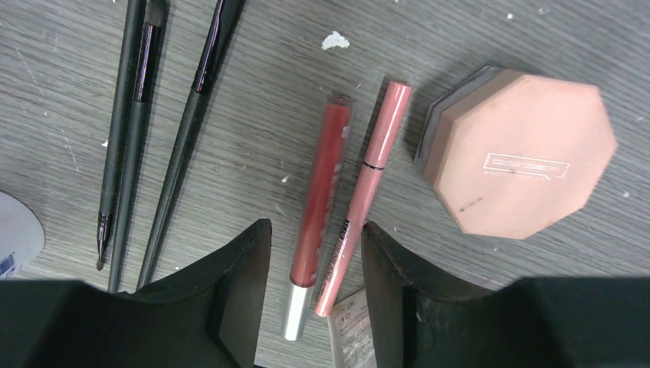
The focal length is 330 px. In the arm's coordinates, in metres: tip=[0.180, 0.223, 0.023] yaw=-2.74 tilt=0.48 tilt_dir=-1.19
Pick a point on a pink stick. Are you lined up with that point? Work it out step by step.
Pink stick: at (366, 184)
Spot straight below the gripper: (314, 224)
Gap right in the picture: about 0.023 m
Gap up in the picture: about 0.019 m
Picture right, in the arm's axes = (cos(yaw), sin(yaw)) = (cos(-2.74), sin(-2.74)) = (-0.920, -0.391)
Picture up, in the arm's axes = (-sin(yaw), cos(yaw)) = (0.391, -0.920)
Move = gap right * picture right + gap up * picture up = 0.023 * (-0.920, -0.391) + 0.019 * (0.391, -0.920) = (-0.014, -0.026) m
Target = tip + move = (0.180, 0.223) + (-0.014, -0.026) = (0.166, 0.197) m
Distance to move = sqrt((-0.014)^2 + (-0.026)^2) = 0.030 m
Lined up (within 0.02 m)? 0.030 >= 0.02, so no
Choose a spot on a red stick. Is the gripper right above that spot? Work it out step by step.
Red stick: at (318, 195)
Spot straight below the gripper: (314, 224)
Gap right in the picture: about 0.002 m
Gap up in the picture: about 0.015 m
Picture right, in the arm's axes = (cos(yaw), sin(yaw)) = (cos(-2.74), sin(-2.74)) = (-0.920, -0.391)
Picture up, in the arm's axes = (-sin(yaw), cos(yaw)) = (0.391, -0.920)
Move = gap right * picture right + gap up * picture up = 0.002 * (-0.920, -0.391) + 0.015 * (0.391, -0.920) = (0.004, -0.015) m
Target = tip + move = (0.180, 0.223) + (0.004, -0.015) = (0.184, 0.208) m
Distance to move = sqrt(0.004^2 + (-0.015)^2) = 0.016 m
Lined up (within 0.02 m)? 0.016 < 0.02, so yes
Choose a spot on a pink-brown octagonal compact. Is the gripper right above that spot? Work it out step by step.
Pink-brown octagonal compact: at (521, 149)
Spot straight below the gripper: (314, 224)
Gap right in the picture: about 0.075 m
Gap up in the picture: about 0.042 m
Picture right, in the arm's axes = (cos(yaw), sin(yaw)) = (cos(-2.74), sin(-2.74)) = (-0.920, -0.391)
Picture up, in the arm's axes = (-sin(yaw), cos(yaw)) = (0.391, -0.920)
Move = gap right * picture right + gap up * picture up = 0.075 * (-0.920, -0.391) + 0.042 * (0.391, -0.920) = (-0.053, -0.068) m
Target = tip + move = (0.180, 0.223) + (-0.053, -0.068) = (0.127, 0.155) m
Distance to move = sqrt((-0.053)^2 + (-0.068)^2) = 0.086 m
Lined up (within 0.02 m)? 0.086 >= 0.02, so no
